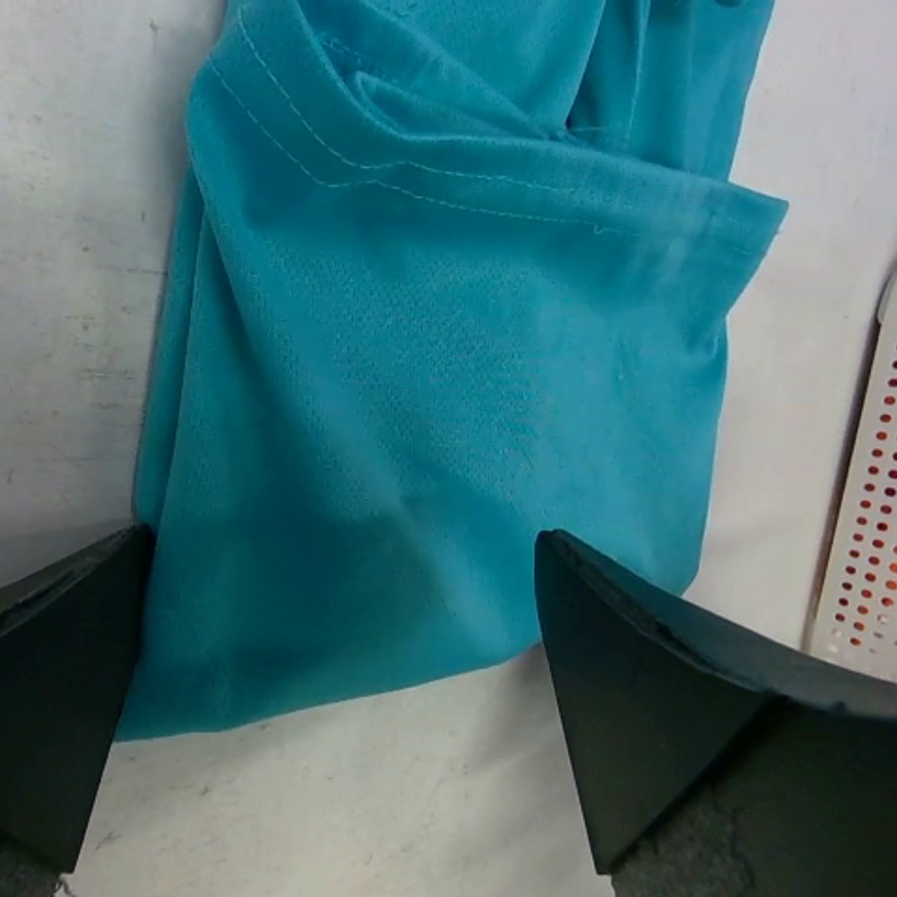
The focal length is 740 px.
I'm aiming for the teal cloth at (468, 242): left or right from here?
Right
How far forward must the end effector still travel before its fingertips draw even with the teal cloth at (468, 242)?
About 6.0 cm
